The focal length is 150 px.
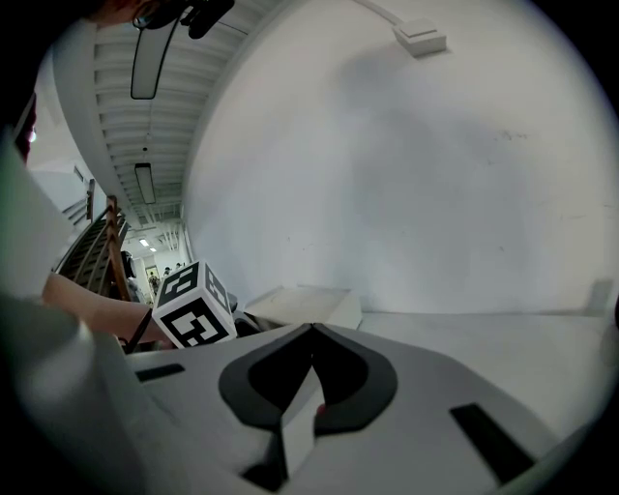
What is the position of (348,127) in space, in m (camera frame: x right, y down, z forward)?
(0.083, -0.275, 0.264)

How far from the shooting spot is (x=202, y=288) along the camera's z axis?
0.360 ft

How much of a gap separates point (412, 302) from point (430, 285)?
0.174 feet

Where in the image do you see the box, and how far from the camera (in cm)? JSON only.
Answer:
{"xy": [304, 305], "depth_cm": 29.0}

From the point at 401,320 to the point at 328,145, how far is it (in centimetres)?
42.9

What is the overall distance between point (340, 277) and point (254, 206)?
1.421 feet

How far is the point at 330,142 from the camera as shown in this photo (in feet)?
0.987

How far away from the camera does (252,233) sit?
1.975ft

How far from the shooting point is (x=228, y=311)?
0.145 metres

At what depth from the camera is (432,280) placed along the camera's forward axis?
228 mm

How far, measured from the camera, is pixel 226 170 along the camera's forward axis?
0.678 metres

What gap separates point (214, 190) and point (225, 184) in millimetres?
245

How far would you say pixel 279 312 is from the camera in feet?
0.933

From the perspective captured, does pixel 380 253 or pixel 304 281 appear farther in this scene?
pixel 304 281

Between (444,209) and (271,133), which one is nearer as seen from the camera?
(444,209)

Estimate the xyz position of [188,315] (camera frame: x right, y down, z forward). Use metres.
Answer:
(-0.113, 0.060, 0.104)

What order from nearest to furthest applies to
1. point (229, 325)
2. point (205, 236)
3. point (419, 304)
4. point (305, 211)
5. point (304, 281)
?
point (229, 325), point (419, 304), point (305, 211), point (304, 281), point (205, 236)

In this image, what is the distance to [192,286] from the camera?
11.3 cm
